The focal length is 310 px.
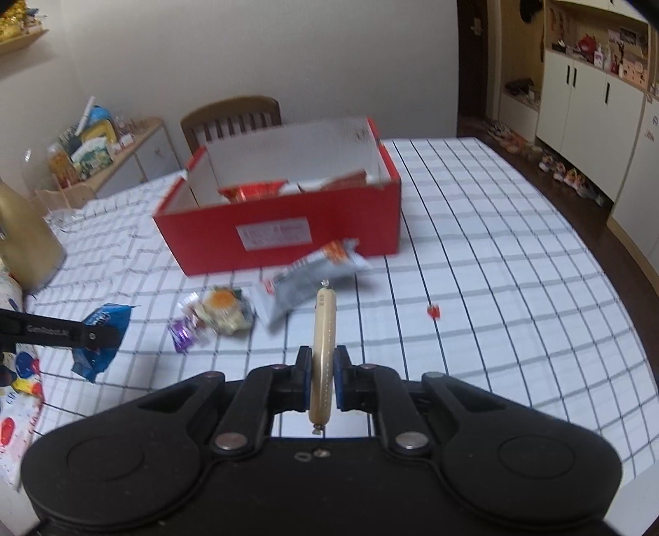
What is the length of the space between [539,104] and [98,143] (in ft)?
9.340

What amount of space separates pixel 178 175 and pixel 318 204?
1.613 feet

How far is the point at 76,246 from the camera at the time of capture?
51.3 centimetres

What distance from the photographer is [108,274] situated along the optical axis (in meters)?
0.420

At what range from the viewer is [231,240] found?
1.103 feet

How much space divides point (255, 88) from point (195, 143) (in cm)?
34.8

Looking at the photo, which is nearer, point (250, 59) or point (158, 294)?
point (158, 294)

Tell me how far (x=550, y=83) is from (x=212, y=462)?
2.677 metres

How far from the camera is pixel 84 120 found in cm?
81.0

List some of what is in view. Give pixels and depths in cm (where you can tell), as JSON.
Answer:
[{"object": "gold container", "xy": [24, 239]}, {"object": "yellow-orange packet", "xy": [223, 313], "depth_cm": 29.8}, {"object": "purple sweet", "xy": [186, 334], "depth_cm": 31.4}, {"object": "tan sausage stick", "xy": [323, 346], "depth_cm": 13.1}, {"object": "grey-white packet", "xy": [304, 280], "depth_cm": 31.4}, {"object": "small red scrap", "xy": [433, 311], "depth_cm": 30.1}]

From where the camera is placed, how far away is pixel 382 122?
3.811 feet

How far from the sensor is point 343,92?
41.80 inches

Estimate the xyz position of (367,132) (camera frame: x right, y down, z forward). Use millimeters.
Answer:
(69, -232, 438)

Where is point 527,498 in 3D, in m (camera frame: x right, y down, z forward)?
(0.035, 0.037, 0.034)

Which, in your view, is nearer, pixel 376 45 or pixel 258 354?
pixel 258 354

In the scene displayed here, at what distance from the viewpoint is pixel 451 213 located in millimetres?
404

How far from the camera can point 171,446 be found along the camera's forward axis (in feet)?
0.165
